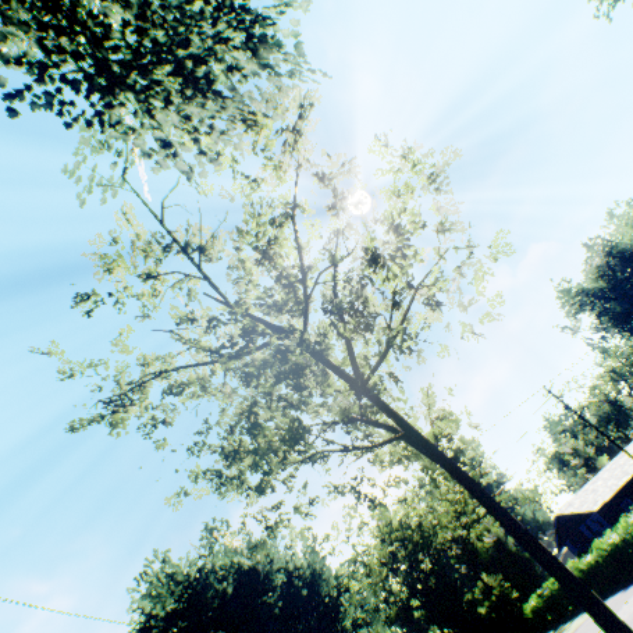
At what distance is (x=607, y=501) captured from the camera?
1433 inches

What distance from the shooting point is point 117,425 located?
55.4 ft

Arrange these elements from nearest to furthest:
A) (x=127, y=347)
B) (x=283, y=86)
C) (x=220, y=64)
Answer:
(x=220, y=64) → (x=127, y=347) → (x=283, y=86)

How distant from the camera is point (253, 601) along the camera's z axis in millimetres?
50150

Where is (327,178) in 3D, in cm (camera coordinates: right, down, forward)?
(45, -469, 1563)

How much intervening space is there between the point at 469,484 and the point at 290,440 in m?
7.59

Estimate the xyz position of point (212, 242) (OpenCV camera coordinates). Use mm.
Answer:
(-3308, -2324, 14828)

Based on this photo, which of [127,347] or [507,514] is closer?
[507,514]

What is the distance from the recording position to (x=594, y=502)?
3641 centimetres

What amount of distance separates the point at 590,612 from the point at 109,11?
22976 mm

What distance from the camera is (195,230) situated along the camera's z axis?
53.1 feet

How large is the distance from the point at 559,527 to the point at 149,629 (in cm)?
4774

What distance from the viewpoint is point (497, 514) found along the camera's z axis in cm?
1307

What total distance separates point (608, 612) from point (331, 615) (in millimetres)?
56839

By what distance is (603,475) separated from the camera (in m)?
41.2

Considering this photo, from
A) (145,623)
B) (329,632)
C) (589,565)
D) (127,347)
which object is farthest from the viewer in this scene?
(329,632)

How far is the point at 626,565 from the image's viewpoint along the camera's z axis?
2955 cm

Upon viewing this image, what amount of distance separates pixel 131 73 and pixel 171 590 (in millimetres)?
49999

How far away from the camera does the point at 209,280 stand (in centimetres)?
1419

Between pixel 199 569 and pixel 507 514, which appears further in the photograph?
pixel 199 569

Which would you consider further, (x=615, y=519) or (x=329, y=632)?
(x=329, y=632)

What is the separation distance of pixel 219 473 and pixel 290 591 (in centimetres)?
4798

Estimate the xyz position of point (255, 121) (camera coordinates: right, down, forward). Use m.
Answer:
(-1.96, -6.38, 15.28)
